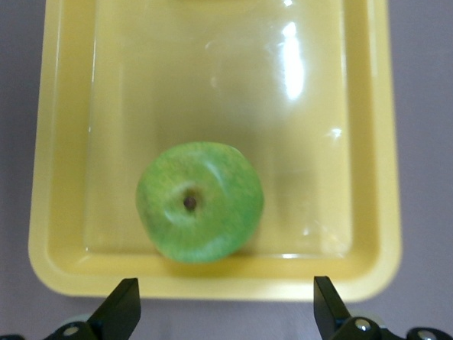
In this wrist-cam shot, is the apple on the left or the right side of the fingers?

Left, no doubt.

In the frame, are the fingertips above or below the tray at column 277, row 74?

The fingertips appear below the tray at column 277, row 74 in the frame.

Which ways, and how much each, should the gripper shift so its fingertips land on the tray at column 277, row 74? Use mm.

The tray is 38 millimetres right, 132 millimetres up and 96 millimetres forward.

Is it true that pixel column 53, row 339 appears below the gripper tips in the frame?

Yes.

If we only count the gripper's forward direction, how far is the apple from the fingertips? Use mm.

9 millimetres from the fingertips.

